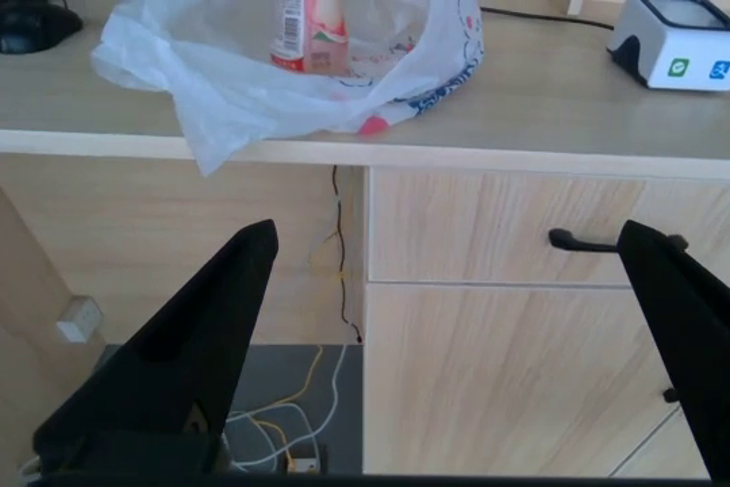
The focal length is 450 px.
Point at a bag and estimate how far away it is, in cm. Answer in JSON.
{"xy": [183, 48], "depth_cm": 26.6}
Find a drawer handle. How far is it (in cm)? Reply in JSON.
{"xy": [561, 237], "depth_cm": 37.6}
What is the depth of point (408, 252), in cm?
38.6
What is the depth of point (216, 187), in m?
0.877
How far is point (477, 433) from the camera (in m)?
0.650
